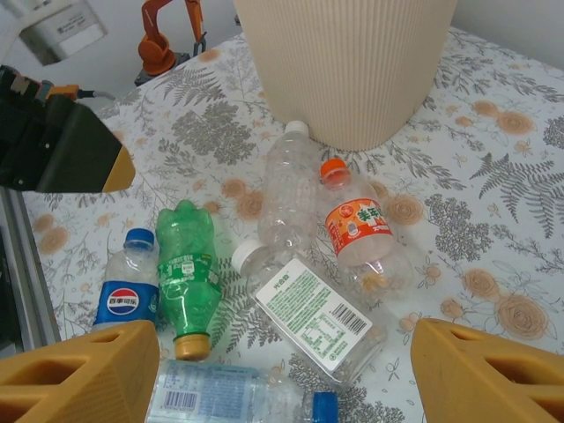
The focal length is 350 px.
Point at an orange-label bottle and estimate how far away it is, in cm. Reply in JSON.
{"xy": [357, 219], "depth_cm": 32.2}
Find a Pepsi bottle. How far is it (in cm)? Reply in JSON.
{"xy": [129, 288], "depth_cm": 33.0}
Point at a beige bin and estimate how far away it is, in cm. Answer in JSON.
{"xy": [347, 66], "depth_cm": 34.1}
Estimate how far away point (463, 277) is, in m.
0.335
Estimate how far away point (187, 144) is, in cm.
50.8
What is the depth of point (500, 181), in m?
0.388
